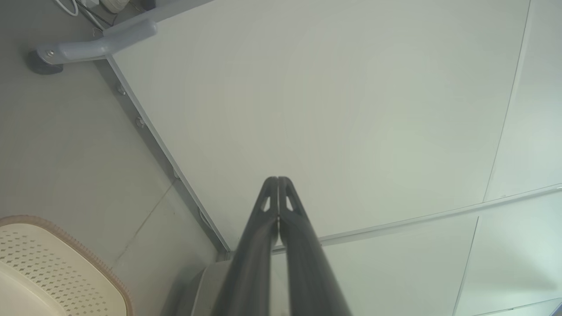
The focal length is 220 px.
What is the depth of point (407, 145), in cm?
68.4
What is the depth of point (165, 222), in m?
0.72
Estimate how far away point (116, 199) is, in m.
0.57
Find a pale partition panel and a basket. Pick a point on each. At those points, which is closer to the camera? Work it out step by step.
Pale partition panel: at (329, 109), depth ≈ 63.7 cm
Basket: at (48, 259), depth ≈ 31.8 cm
Comparison: 31.8 < 63.7
Closer to the camera: basket
